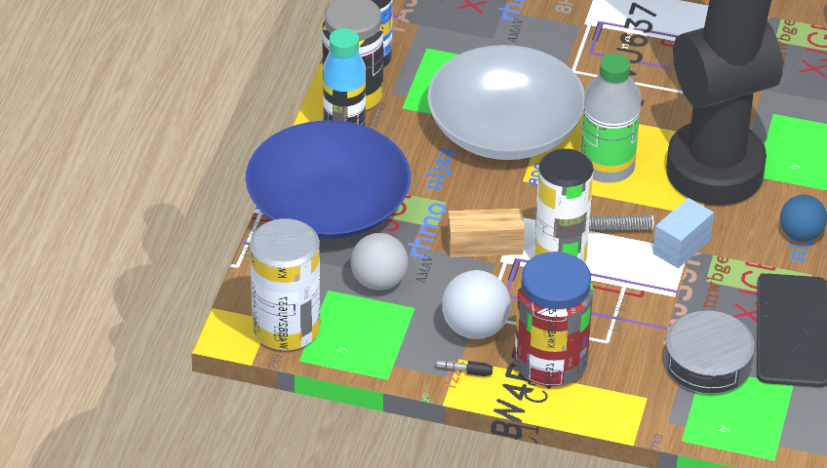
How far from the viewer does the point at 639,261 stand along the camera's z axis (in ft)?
10.195

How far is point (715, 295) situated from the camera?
3.075 m

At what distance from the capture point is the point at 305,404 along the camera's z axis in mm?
4125

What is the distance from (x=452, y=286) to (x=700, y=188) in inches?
12.21

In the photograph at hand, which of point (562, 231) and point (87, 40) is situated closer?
point (562, 231)

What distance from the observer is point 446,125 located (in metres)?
3.220

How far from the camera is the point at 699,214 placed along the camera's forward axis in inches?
122.05

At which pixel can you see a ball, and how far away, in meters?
[476, 304], 2.982 meters

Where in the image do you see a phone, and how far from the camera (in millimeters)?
(792, 330), 3032 millimeters

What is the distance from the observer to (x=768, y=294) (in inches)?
120.69

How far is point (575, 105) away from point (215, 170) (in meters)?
1.297

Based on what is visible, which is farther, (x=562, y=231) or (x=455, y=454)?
(x=455, y=454)

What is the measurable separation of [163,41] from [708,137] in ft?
5.458

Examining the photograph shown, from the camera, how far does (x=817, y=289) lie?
3072 mm

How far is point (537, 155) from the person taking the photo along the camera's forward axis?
3.216 meters

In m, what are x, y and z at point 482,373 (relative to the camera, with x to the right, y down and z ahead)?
(0.066, 0.134, 2.986)

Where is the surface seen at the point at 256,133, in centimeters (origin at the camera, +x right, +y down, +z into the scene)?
(-22.7, -14.6, 450.0)

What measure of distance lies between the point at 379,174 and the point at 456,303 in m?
0.236

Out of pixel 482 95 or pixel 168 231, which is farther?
pixel 168 231
